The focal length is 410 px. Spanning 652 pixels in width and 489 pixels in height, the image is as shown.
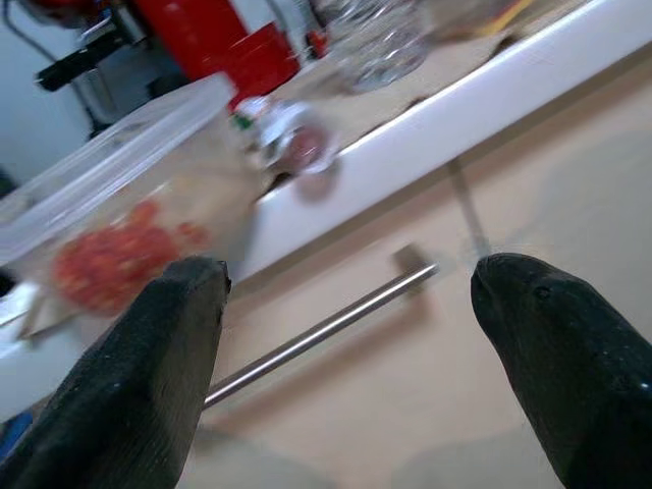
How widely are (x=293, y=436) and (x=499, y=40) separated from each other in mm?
300

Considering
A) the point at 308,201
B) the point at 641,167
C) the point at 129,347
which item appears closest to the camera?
the point at 129,347

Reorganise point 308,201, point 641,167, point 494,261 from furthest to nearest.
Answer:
point 641,167 > point 308,201 > point 494,261

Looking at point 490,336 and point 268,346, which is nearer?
point 490,336

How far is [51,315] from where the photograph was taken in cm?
21.0

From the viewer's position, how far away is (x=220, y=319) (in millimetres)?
97

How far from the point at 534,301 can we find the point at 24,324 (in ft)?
0.786

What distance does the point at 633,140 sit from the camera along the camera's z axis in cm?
27.0

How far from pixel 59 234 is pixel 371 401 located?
240 mm

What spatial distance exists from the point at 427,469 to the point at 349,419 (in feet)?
0.364

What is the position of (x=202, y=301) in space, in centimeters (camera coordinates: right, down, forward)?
(-2.5, 1.3, 8.2)

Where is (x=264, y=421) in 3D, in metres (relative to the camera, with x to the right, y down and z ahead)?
(-0.044, 0.134, 0.297)

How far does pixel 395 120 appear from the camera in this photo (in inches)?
8.55

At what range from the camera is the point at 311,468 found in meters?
0.331

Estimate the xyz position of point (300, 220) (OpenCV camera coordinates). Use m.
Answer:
(-0.014, -0.009, 0.226)

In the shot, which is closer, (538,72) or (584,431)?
(584,431)

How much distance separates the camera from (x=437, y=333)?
11.79 inches

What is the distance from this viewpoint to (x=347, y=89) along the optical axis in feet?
0.984

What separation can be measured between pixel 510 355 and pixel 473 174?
0.188m

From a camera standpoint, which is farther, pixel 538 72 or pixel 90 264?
pixel 538 72

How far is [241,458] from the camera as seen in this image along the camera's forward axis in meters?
0.309

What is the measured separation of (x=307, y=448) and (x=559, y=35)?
324 mm

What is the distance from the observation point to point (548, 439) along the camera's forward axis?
7.3cm
